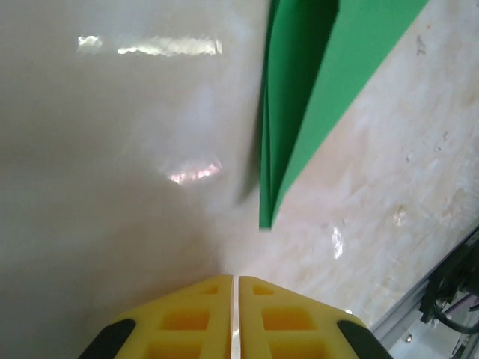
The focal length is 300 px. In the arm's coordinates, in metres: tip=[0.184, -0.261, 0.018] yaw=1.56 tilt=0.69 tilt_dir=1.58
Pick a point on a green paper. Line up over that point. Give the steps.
Green paper: at (326, 45)
Going straight down, the gripper lands at: (224, 277)
Offset right in the image ≈ 0.032 m
Offset up in the image ≈ 0.070 m
Image right, in the arm's axes = (cos(yaw), sin(yaw)) = (cos(1.56), sin(1.56)) = (0.011, 1.000)
Image up, in the arm's axes = (-sin(yaw), cos(yaw)) = (-1.000, 0.011)
Move = offset right × image right + offset up × image up = 0.032 × (0.011, 1.000) + 0.070 × (-1.000, 0.011) = (-0.070, 0.033) m
New position = tip + move = (0.184, -0.261) + (-0.070, 0.033) = (0.114, -0.228) m
Length of the move = √((-0.070)² + 0.033²) = 0.077 m
Already lined up (within 0.02 m)? 0.077 ≥ 0.02, so no
